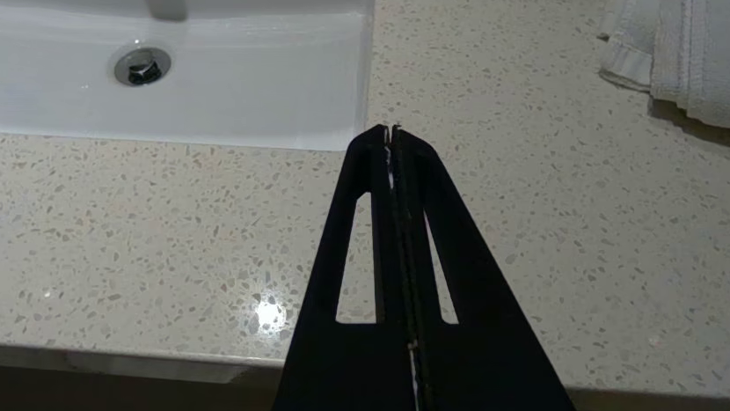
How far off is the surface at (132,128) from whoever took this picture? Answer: 45.9 cm.
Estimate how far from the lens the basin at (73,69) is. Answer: 50.3 cm.
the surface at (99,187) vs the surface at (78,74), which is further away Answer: The surface at (78,74).
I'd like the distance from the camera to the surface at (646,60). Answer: 29.2 cm.
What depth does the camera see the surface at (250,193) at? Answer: 24.6 cm.
